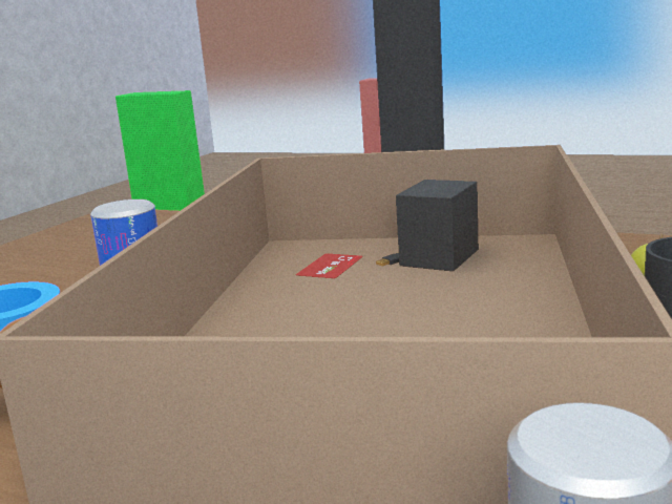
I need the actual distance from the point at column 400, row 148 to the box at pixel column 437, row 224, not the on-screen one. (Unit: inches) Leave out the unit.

71

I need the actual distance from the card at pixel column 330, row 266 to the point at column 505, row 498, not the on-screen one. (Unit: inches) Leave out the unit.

20

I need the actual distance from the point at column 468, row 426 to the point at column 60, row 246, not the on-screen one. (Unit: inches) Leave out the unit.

34

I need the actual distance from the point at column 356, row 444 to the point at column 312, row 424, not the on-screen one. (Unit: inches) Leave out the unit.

1

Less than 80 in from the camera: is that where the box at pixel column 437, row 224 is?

Yes.

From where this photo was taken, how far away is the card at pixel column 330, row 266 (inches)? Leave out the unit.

36

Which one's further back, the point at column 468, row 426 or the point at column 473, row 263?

point at column 473, row 263

